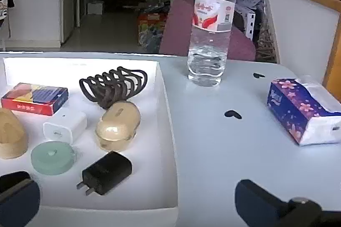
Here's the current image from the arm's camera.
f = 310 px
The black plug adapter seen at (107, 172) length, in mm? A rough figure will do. 52 millimetres
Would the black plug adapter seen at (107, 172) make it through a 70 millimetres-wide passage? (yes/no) yes
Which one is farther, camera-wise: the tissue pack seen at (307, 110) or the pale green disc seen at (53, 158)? the tissue pack
